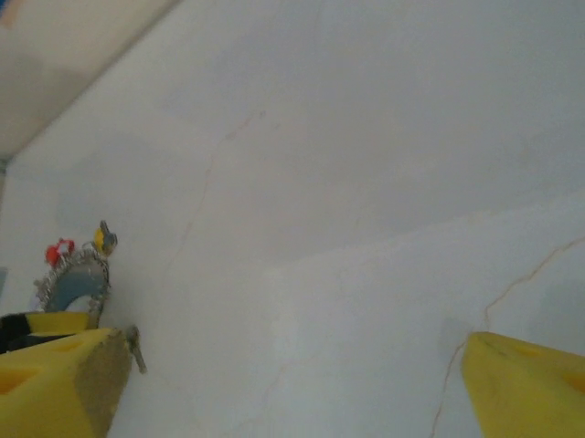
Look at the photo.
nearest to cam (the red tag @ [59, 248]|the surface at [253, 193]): surface at [253, 193]
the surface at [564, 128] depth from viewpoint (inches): 7.2
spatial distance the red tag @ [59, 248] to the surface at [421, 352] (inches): 20.3
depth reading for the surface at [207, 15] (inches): 16.1
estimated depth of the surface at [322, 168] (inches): 10.6
